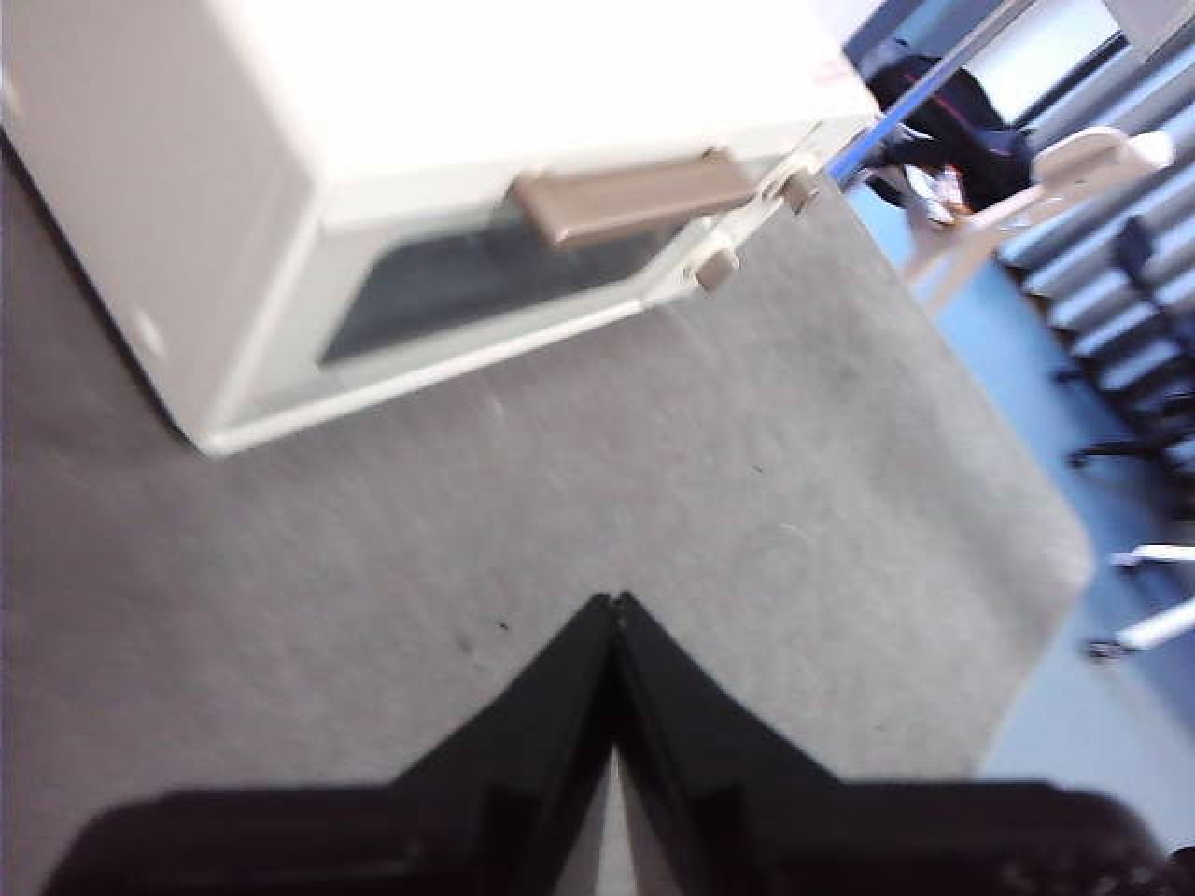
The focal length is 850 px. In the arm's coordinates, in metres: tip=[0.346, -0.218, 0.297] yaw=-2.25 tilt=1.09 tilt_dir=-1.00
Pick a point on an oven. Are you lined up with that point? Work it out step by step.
Oven: pixel (465, 112)
Going straight down, the gripper lands: below the picture
Offset right in the picture ~ -0.022 m
Offset up in the picture ~ 0.205 m
Picture right, in the arm's axes = (cos(yaw), sin(yaw)) = (cos(-2.25), sin(-2.25)) = (-0.628, -0.778)
Picture up, in the arm's axes = (-sin(yaw), cos(yaw)) = (0.778, -0.628)
Move = offset right * picture right + offset up * picture up = -0.022 * (-0.628, -0.778) + 0.205 * (0.778, -0.628) = (0.173, -0.112) m
Target = tip + move = (0.346, -0.218) + (0.173, -0.112) = (0.519, -0.330) m
Length of the move = sqrt(0.173**2 + (-0.112)**2) = 0.206 m
Lined up (within 0.02 m)? 0.206 >= 0.02, so no
